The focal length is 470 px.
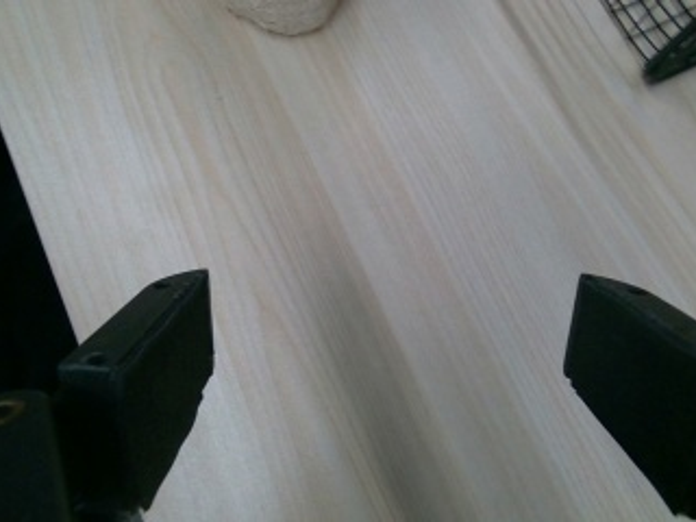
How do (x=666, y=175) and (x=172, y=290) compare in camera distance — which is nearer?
(x=172, y=290)

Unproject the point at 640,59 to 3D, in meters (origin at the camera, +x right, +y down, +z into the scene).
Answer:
(0.119, -0.082, 0.192)

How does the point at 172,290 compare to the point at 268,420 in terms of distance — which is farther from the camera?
the point at 268,420

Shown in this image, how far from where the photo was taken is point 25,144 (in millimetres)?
188

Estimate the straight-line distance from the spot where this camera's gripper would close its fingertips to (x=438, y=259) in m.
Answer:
0.07

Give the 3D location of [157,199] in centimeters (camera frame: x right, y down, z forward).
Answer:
(-7.4, -2.4, 18.3)

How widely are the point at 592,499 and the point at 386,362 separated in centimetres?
8.6

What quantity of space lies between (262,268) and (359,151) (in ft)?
0.20

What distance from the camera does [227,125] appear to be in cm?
18.8

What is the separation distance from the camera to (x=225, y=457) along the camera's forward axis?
0.551 ft

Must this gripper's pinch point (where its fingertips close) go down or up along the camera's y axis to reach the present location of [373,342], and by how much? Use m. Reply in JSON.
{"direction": "down", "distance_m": 0.024}

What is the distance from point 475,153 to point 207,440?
0.483ft

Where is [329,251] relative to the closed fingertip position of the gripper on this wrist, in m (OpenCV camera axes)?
(-0.015, -0.010, 0.067)

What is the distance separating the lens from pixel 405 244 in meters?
0.18

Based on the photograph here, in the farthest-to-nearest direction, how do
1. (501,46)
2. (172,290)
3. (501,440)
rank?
(501,46) > (501,440) > (172,290)

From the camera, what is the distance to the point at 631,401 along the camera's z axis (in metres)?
0.08

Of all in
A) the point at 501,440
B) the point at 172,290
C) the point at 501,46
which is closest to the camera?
the point at 172,290

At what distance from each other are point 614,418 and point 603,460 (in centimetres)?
10.2

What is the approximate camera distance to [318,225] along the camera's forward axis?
0.594ft

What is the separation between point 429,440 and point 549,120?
0.13 m

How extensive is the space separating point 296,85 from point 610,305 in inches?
5.82

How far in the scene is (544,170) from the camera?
7.26 inches

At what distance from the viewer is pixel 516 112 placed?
0.19m

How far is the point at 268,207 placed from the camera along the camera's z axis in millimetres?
182

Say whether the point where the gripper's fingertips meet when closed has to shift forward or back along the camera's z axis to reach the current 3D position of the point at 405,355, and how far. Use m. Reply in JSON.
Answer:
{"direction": "forward", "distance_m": 0.061}

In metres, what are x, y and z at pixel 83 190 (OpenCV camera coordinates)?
(-0.104, -0.028, 0.184)

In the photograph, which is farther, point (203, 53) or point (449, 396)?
point (203, 53)
